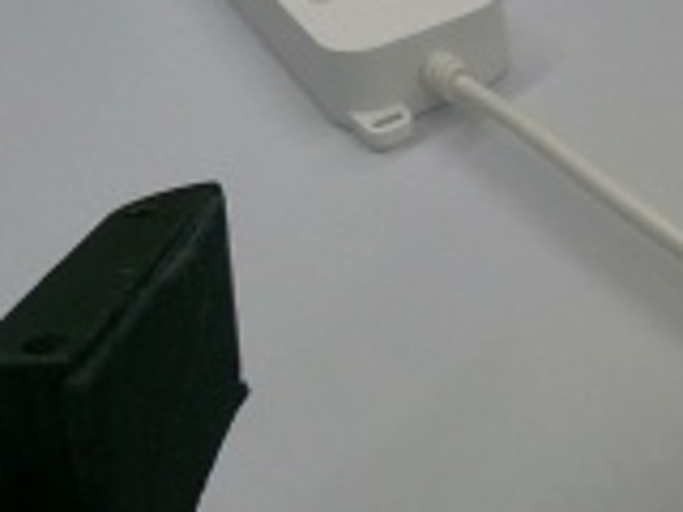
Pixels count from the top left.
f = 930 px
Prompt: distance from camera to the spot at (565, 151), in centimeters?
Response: 26.1 cm.

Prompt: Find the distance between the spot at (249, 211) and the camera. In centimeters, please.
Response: 30.0 cm.

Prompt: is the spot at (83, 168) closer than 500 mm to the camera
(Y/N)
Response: Y.

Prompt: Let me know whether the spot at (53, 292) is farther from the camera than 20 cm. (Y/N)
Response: N.

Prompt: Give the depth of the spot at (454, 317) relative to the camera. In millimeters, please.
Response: 248 mm.

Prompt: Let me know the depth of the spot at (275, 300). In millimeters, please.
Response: 266 mm.

